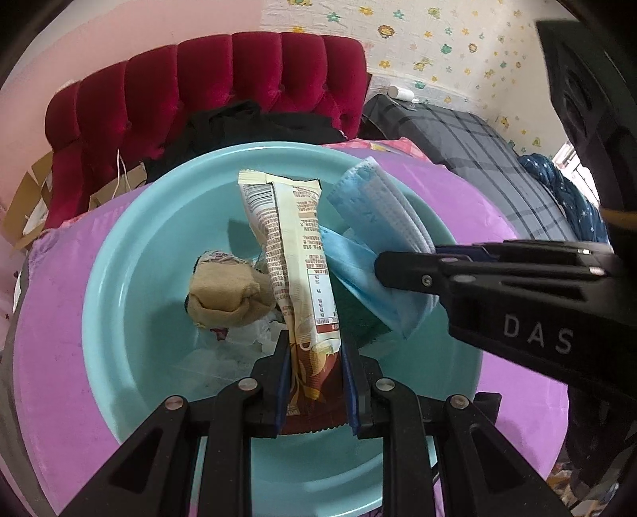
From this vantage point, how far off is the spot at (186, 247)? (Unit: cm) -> Roughly 18.5 cm.
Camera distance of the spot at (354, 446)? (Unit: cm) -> I'd say 13.4 cm.
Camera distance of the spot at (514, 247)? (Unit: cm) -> 10.0 cm or so.
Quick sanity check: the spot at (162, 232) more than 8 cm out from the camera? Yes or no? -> Yes.
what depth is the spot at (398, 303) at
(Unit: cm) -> 12.9 cm or so.
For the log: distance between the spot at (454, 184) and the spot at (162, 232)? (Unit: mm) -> Best guess: 429 mm.
